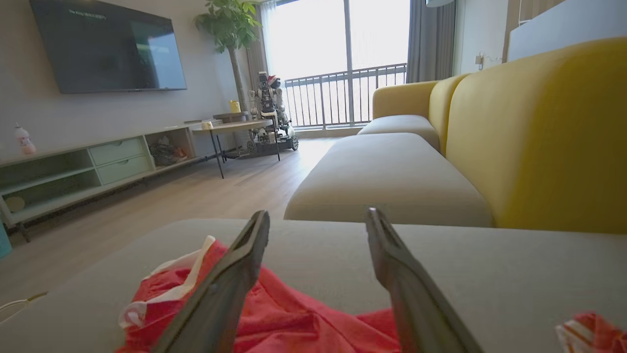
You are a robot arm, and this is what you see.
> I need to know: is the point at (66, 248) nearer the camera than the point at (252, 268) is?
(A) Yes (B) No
(B)
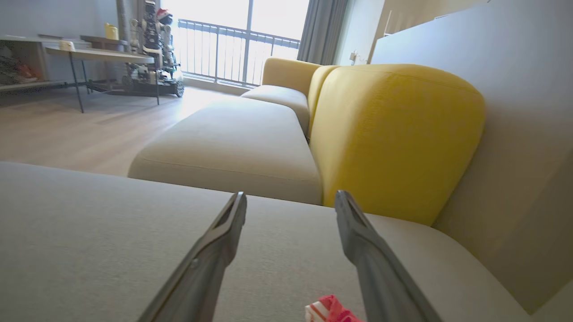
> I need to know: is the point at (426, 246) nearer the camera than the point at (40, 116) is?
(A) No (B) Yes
(B)
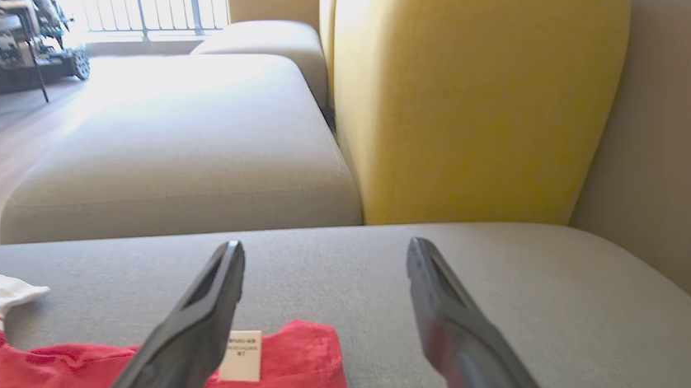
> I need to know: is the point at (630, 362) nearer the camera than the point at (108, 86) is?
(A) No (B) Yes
(B)
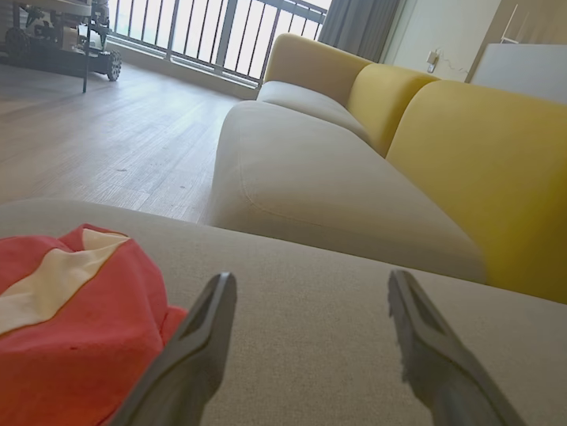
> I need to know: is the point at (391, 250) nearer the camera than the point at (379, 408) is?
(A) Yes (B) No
(B)
